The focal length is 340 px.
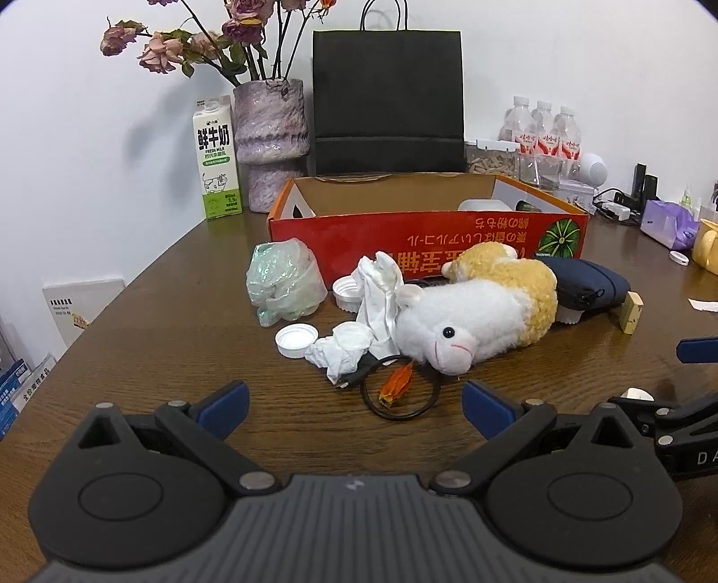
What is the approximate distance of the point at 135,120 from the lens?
570 millimetres

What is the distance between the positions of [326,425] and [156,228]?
0.749m

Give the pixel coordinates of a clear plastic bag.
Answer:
[283, 283]

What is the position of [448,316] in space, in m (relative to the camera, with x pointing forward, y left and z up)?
(0.190, -0.054, -0.010)

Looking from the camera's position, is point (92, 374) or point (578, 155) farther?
point (578, 155)

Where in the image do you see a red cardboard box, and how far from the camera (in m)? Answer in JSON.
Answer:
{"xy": [426, 233], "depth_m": 0.288}

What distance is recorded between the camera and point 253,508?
1.94 inches

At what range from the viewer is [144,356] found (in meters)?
0.234

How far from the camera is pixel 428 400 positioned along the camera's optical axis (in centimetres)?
18.9

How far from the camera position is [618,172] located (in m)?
0.628

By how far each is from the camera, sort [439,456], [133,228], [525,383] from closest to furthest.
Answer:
[439,456]
[525,383]
[133,228]

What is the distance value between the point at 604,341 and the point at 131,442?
0.305 metres

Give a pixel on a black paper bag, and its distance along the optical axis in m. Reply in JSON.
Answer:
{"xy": [388, 101], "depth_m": 0.493}

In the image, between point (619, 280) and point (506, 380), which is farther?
point (619, 280)

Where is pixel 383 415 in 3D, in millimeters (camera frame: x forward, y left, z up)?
(180, -15, -64)

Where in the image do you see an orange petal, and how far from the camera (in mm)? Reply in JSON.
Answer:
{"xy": [400, 390], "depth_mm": 185}

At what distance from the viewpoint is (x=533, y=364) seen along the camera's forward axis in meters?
0.209

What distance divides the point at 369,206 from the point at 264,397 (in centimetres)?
37.5

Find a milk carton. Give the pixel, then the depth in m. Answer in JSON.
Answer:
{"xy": [216, 177], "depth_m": 0.558}

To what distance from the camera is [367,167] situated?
548 mm

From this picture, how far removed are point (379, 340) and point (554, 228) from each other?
9.00 inches

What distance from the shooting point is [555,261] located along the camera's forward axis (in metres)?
0.240

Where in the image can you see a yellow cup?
(707, 247)
